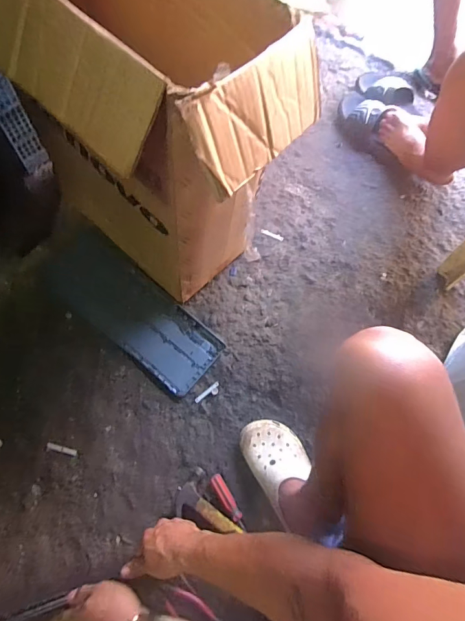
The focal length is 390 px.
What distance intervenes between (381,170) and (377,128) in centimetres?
11.2

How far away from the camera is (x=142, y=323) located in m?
0.848

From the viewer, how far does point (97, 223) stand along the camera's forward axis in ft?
2.867

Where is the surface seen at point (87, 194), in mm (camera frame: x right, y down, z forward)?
(-327, -262, 863)

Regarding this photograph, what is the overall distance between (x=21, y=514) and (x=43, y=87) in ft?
2.285

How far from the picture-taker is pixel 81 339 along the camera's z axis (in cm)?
82.5

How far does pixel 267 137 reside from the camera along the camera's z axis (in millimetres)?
452

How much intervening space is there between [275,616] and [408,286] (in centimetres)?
75.6

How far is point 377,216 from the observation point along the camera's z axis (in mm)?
1006

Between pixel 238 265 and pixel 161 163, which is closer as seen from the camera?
pixel 161 163

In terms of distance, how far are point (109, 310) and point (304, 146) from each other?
69.4 centimetres

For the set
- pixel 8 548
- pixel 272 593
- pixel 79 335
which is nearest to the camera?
pixel 272 593

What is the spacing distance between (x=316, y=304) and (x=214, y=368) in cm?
28.5

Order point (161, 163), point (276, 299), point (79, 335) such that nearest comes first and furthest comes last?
1. point (161, 163)
2. point (79, 335)
3. point (276, 299)

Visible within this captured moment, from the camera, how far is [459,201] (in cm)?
102.5

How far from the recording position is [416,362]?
0.355m

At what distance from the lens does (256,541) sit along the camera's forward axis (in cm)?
43.0

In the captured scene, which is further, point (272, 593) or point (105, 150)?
point (105, 150)

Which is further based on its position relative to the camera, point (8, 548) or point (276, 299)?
point (276, 299)

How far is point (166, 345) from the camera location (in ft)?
2.744

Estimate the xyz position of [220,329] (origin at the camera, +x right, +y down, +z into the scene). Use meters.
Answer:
(-0.027, 0.042, 0.871)

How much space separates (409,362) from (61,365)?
27.39 inches

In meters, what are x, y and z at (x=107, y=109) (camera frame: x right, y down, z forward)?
(-0.135, -0.218, 0.411)
